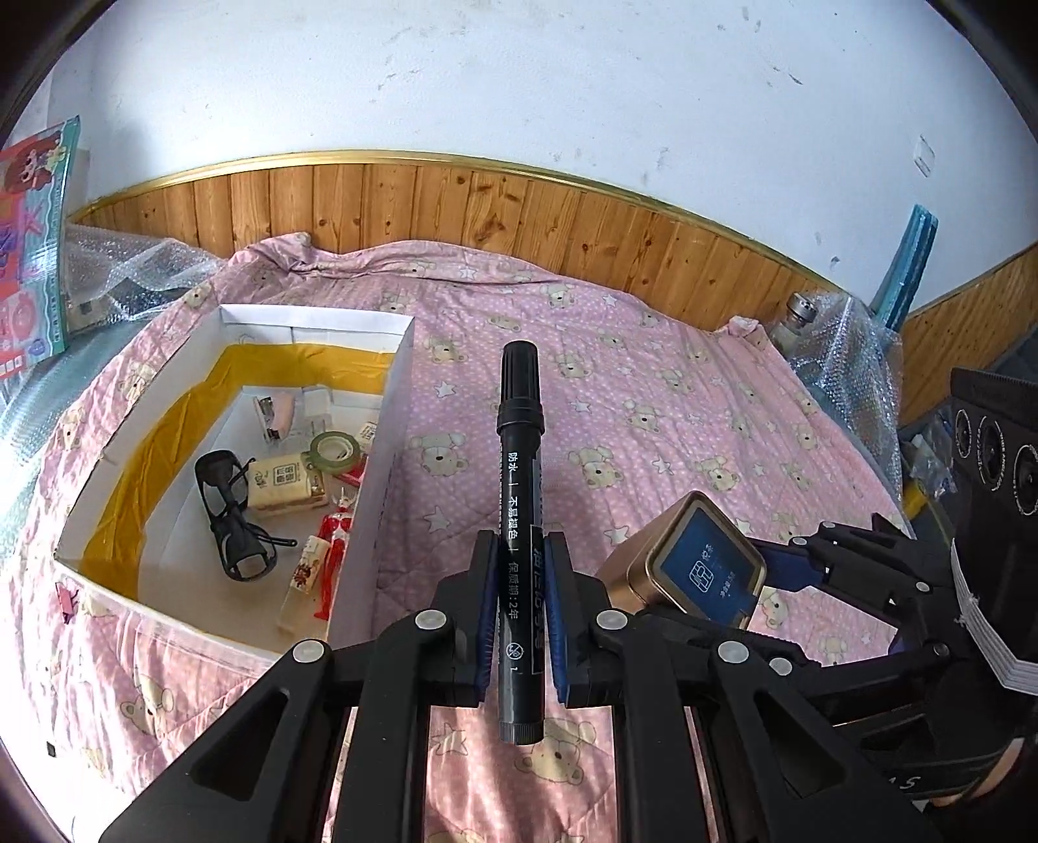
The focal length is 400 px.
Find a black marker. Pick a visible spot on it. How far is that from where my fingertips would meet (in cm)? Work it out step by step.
Where the fingertips would meet: pixel (518, 543), depth ≈ 13.1 cm
Black marker: pixel (520, 417), depth ≈ 13.1 cm
Forward = object depth − fingertip depth = 13.1 − 13.1 = 0.0 cm
Right of the fingertips ≈ 0.1 cm
Down from the fingertips ≈ -4.2 cm
Distance = √(forward² + right² + down²) = √(0.0² + 0.1² + (-4.2)²) = 4.2 cm
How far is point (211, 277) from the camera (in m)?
0.462
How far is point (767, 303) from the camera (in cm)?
72.5
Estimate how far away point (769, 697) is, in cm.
5.1
